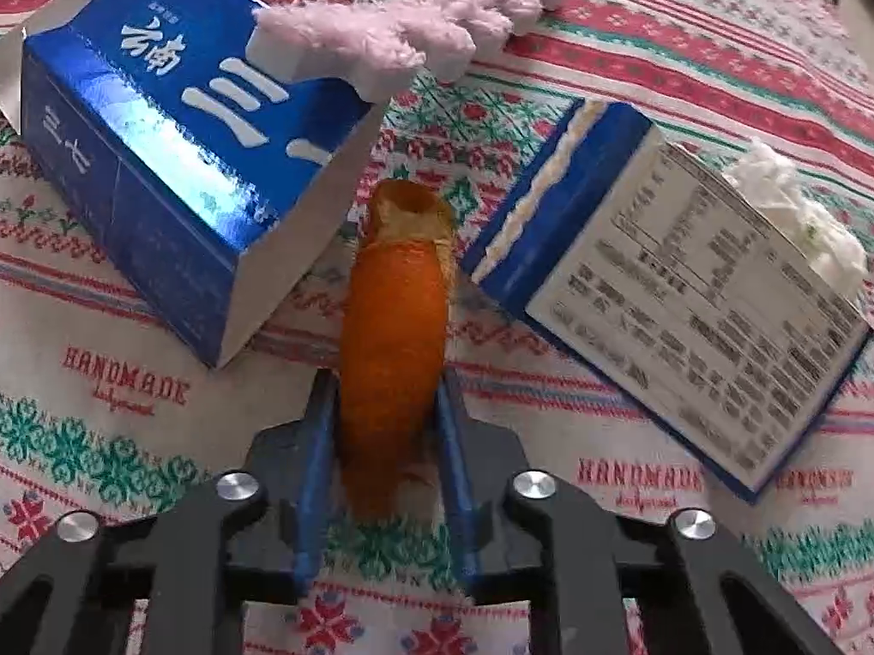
Suppose the lens faces south horizontally: is the blue box at column 627, row 252 more to the east or west of the image centre?
West
Suppose the blue box at column 627, row 252 gets nudged to the right in the picture; would it end up more centred?
No
